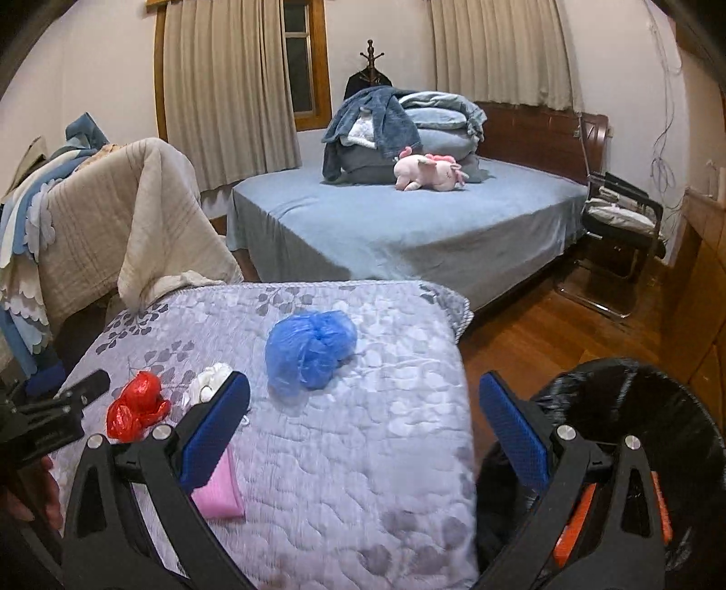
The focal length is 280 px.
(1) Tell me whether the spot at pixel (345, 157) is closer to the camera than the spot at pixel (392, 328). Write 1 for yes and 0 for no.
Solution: 0
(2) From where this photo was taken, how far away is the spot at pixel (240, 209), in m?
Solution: ~1.64 m
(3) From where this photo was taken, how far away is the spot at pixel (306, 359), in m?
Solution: ~0.24 m
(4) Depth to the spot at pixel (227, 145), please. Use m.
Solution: ~1.89 m
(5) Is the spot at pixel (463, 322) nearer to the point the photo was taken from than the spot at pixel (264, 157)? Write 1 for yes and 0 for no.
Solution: 1
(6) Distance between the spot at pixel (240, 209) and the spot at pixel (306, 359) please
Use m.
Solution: ~1.72 m
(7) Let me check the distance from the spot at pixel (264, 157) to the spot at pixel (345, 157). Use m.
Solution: ~1.25 m
